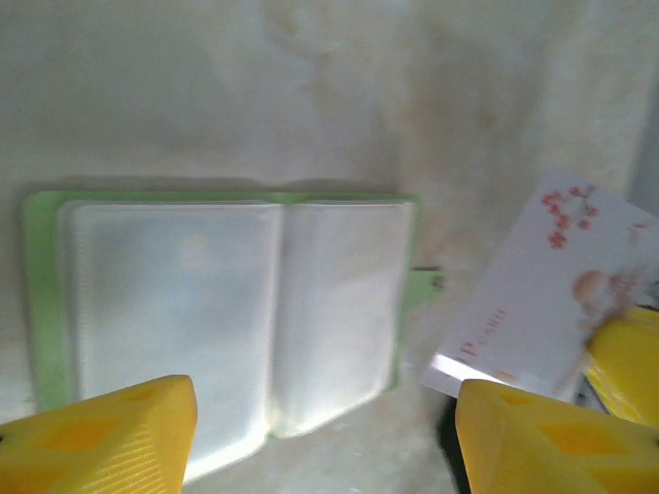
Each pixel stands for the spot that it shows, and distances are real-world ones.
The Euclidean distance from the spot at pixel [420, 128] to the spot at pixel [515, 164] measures 0.113m.
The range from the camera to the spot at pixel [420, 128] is 0.195m.
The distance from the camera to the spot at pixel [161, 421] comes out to 0.076m.
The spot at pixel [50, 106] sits 0.098m from the camera.
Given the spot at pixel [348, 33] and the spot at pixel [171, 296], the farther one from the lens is the spot at pixel [348, 33].
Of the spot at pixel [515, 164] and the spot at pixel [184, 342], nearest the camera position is the spot at pixel [184, 342].
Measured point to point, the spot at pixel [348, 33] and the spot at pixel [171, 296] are 0.116m apart.
